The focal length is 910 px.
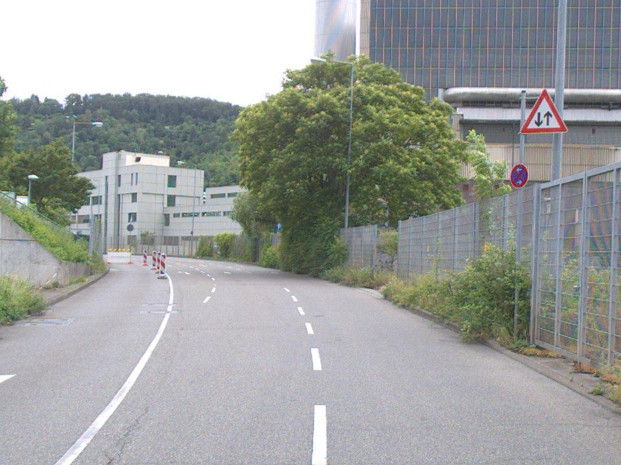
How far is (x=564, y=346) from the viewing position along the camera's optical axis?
13.5 meters

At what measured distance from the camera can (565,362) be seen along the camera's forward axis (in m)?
13.3

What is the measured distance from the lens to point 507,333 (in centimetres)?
1543

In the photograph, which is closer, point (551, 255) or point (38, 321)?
point (551, 255)

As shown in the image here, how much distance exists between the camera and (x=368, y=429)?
8.14 meters

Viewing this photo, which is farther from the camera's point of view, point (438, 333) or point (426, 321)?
point (426, 321)

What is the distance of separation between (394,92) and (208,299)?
24.8m

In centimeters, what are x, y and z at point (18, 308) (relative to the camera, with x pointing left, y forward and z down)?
(703, 2230, 177)

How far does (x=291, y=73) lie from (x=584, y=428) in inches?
1825

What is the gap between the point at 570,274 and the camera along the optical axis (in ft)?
43.6

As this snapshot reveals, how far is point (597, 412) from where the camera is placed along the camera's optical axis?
30.2ft

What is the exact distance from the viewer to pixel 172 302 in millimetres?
29050

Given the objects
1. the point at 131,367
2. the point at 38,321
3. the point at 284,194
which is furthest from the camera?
the point at 284,194

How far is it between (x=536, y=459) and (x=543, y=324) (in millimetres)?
8192

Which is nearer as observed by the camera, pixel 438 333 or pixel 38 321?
pixel 438 333

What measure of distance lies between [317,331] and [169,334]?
9.90ft

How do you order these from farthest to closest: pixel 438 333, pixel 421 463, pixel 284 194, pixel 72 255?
1. pixel 284 194
2. pixel 72 255
3. pixel 438 333
4. pixel 421 463

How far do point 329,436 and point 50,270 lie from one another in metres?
28.5

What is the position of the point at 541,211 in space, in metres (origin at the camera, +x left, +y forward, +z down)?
(-3.87, 15.02, -0.34)

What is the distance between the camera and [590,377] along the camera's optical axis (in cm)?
1177

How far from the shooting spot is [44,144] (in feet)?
192

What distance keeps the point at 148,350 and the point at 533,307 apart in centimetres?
646

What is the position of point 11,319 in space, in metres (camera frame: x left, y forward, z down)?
(6.87, 21.27, 1.92)
